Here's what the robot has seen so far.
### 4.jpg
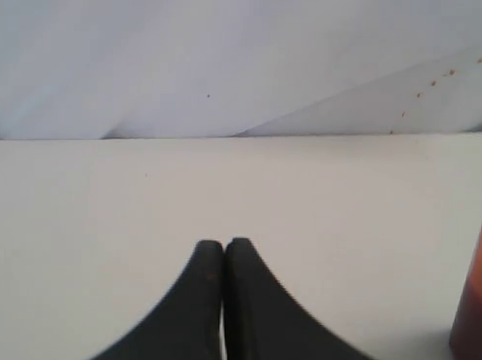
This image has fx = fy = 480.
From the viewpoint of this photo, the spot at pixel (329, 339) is 8 cm away.
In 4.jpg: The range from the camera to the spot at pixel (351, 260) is 47 cm.
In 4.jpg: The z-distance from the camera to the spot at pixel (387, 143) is 71 cm.
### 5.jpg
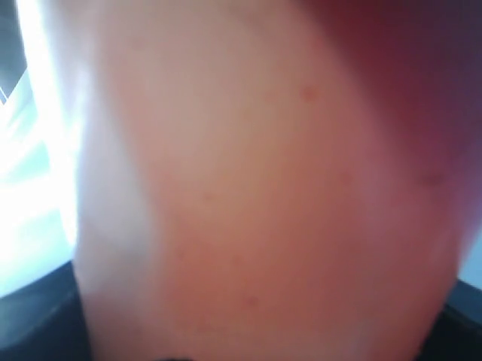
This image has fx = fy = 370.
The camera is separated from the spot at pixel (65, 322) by 7 cm.
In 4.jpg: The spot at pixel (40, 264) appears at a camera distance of 44 cm.
